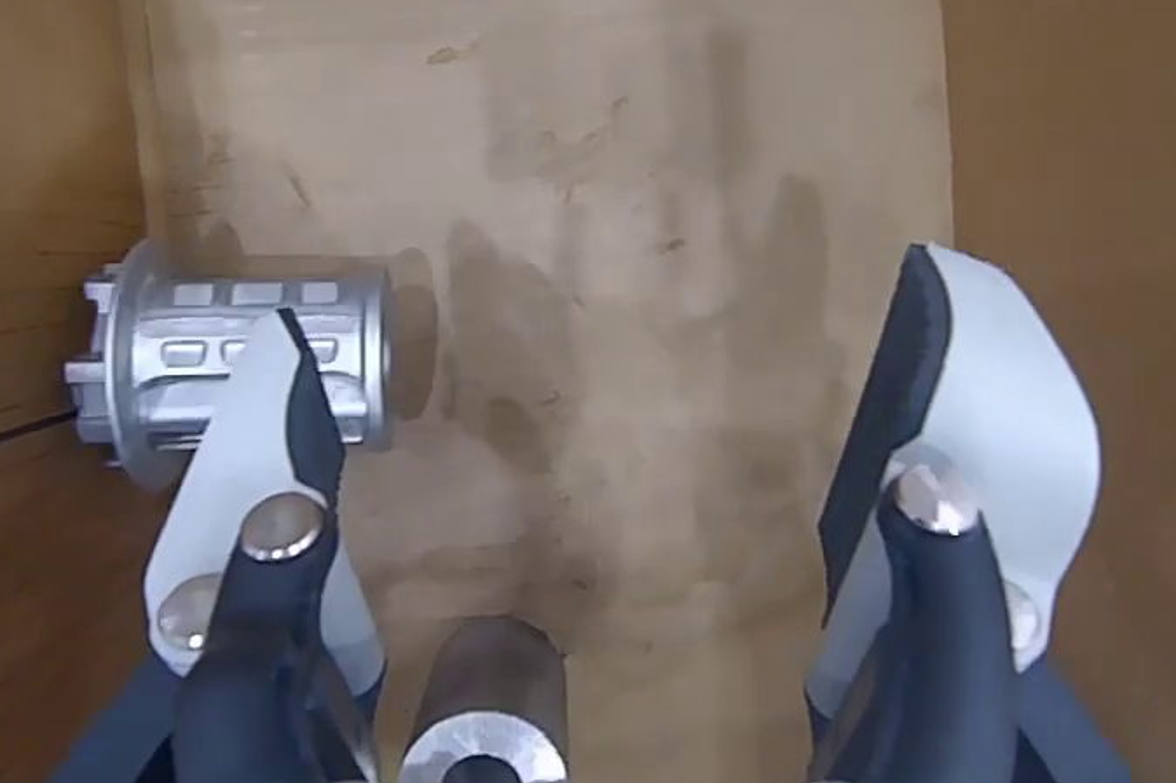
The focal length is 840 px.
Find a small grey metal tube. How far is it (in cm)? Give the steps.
Pixel: (489, 745)
Edges: (421, 705), (566, 749)
Size in pixels = sqrt((566 - 421)^2 + (749 - 705)^2) = 152 px
True size: about 3.5 cm
Distance = focal length * true size / size in pixels = 840 * 3.5 / 152 = 19.3 cm
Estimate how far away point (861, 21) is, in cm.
23.0
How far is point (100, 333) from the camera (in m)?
0.191
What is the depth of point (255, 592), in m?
0.084
